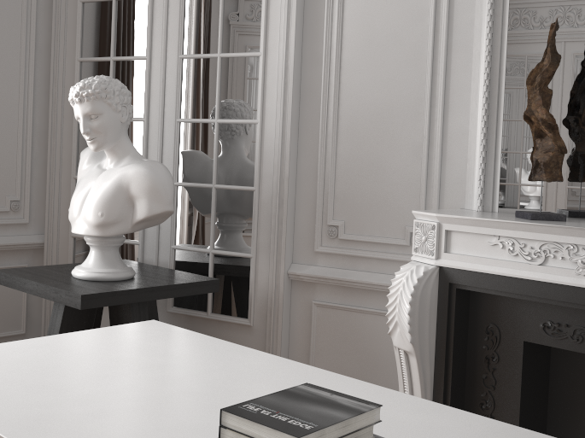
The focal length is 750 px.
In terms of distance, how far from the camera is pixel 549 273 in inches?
105

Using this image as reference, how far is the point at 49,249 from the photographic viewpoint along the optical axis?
434 cm

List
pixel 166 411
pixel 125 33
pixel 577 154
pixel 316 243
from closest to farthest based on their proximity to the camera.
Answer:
pixel 166 411 → pixel 577 154 → pixel 316 243 → pixel 125 33

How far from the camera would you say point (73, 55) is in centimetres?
421

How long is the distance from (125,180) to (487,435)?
6.84 ft

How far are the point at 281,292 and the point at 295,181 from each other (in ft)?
1.78

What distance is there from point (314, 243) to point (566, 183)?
1.20 meters

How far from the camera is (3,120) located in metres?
4.18

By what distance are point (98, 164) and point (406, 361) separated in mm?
1657

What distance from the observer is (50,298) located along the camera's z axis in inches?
124

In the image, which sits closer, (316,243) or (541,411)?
(541,411)

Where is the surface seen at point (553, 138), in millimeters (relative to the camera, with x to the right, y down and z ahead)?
(962, -298, 2817)

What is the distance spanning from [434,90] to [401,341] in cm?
114

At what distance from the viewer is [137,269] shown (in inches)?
147

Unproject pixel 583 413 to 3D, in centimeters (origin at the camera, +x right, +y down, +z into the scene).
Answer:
(111, 74, 298)

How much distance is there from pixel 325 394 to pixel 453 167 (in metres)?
2.00

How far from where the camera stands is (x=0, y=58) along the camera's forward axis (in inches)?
163

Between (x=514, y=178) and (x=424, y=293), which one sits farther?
(x=514, y=178)

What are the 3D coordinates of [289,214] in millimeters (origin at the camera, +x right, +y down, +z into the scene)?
(-14, -22, 3662)

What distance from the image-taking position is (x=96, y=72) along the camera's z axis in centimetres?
414

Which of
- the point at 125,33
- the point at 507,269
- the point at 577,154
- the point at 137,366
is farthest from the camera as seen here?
the point at 125,33

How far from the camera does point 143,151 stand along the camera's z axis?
400 cm
